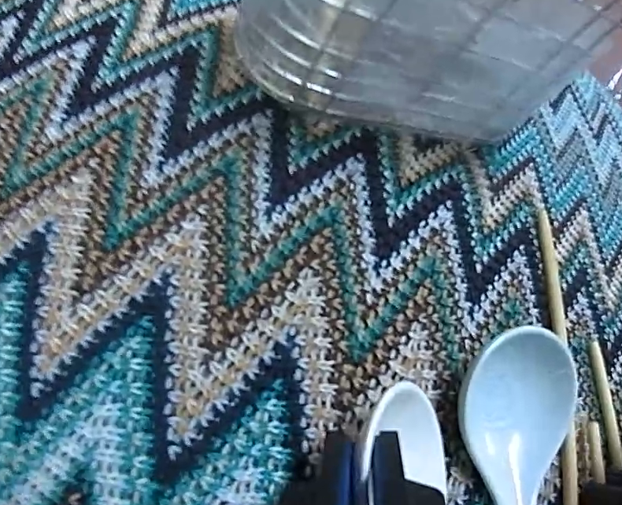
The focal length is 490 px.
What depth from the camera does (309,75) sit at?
0.548ft

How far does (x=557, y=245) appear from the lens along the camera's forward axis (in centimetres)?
20.8

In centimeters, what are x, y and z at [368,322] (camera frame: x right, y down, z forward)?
(1.8, 2.2, 15.1)

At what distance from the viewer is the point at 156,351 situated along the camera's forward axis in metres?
0.124

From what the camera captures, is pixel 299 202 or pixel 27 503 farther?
pixel 299 202

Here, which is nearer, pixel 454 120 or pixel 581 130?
pixel 454 120

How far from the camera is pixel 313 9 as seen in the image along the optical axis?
5.65 inches

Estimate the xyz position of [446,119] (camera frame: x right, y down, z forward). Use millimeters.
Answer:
(55, -57, 192)

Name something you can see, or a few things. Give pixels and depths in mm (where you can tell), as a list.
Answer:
- zigzag cloth (53, 259): 124 mm
- white spoon (409, 433)
- light blue spoon (516, 403): 139 mm
- clear plastic liner (409, 23)

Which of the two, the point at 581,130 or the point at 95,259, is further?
the point at 581,130

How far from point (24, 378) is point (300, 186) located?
107 mm

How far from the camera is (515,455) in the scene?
0.136 metres

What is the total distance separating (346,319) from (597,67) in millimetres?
1069

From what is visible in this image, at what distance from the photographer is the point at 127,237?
13.5 centimetres

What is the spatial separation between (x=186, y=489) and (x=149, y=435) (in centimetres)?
1.7

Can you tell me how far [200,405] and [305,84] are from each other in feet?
0.381

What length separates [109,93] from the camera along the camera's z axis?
15.7 centimetres

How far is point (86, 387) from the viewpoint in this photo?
0.113 meters
